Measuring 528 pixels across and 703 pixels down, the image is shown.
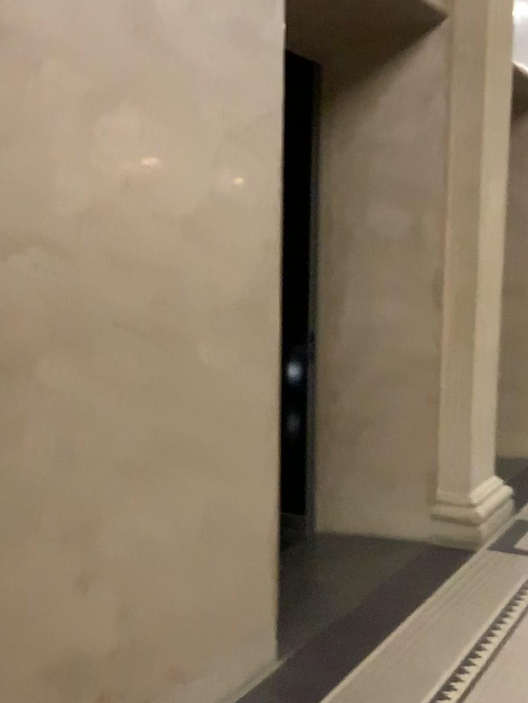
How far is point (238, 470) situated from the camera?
3274 millimetres

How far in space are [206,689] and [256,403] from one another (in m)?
0.98

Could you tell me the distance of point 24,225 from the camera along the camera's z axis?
7.42 feet

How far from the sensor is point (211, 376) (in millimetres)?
3077

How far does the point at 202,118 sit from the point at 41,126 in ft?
2.49

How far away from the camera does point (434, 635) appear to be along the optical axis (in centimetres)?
382

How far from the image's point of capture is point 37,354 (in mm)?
2329

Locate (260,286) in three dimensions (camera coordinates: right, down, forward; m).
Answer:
(-0.01, -0.22, 3.34)

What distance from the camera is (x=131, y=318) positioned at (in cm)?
267

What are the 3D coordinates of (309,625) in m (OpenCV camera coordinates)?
(0.19, 1.12, 3.89)

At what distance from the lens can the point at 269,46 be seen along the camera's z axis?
3.29 m

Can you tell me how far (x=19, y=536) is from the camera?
7.55 feet

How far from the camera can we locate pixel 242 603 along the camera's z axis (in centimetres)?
337

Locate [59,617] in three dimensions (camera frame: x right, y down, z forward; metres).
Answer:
(-0.53, 0.69, 2.46)
